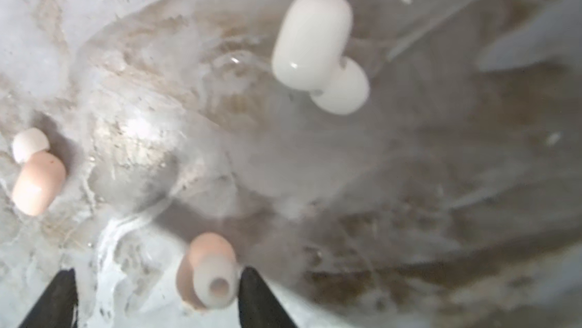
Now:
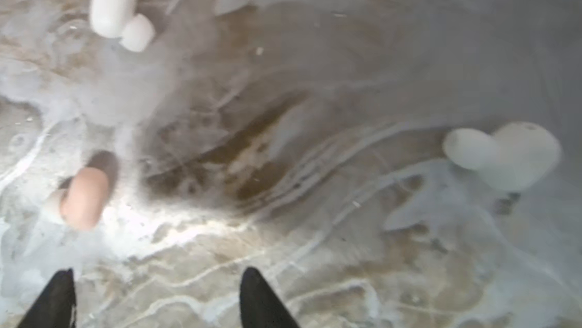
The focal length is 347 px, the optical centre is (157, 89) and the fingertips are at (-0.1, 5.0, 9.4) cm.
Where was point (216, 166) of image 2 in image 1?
[428, 286]
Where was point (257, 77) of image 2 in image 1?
[539, 179]
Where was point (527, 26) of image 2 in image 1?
out of view
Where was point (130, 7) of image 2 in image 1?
[339, 48]
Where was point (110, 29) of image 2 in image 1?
[303, 77]
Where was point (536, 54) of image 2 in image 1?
out of view
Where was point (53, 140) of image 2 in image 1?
[190, 196]
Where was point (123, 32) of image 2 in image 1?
[328, 85]
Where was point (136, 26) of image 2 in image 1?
[351, 79]
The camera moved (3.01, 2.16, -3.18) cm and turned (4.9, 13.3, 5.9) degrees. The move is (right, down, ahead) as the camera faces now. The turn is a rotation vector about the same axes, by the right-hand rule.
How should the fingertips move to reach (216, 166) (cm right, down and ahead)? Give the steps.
In image 1: (428, 286)
Lens distortion: small
Without the rotation = (428, 286) rotated by (-4.9, -13.3, -5.9) degrees = (343, 272)
Shift in x = 343 - 216 = 127 px
Pixels from centre = 343 - 157 = 186 px
Depth = (focal length * move right - pixels from centre * move ahead) / shift = (347 * 3.01 - 186 * (-3.18)) / 127 = (1044.47 - (-591.48)) / 127 = 1635.95 / 127 = 12.9 cm
Right of the camera: about 2.2 cm
Down from the camera: about 2.6 cm
From the fingertips = (right, down, depth) - fingertips = (2.2, 2.6, 12.9) - (-0.1, 5.0, 9.4) = (2.3, -2.4, 3.5) cm
Would the fingertips close on that exact spot? no
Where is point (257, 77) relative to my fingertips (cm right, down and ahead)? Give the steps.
In image 1: (539, 179)
Lens distortion: small
Without the rotation = (539, 179) rotated by (-4.9, -13.3, -5.9) degrees = (407, 161)
Shift in x = 407 - 257 = 150 px
Pixels from centre = 407 - 157 = 250 px
Depth = (focal length * move right - pixels from centre * move ahead) / shift = (347 * 3.01 - 250 * (-3.18)) / 150 = (1044.47 - (-795)) / 150 = 1839.47 / 150 = 12.3 cm
Right of the camera = (x - centre x) * depth / focal length = (257 - 157) * 12.3 / 347 = 3.5 cm
Down from the camera = (y - centre y) * depth / focal length = (77 - 89) * 12.3 / 347 = -0.4 cm
From the fingertips = (right, down, depth) - fingertips = (3.5, -0.4, 12.3) - (-0.1, 5.0, 9.4) = (3.6, -5.4, 2.9) cm
Would the fingertips close on that exact spot? no
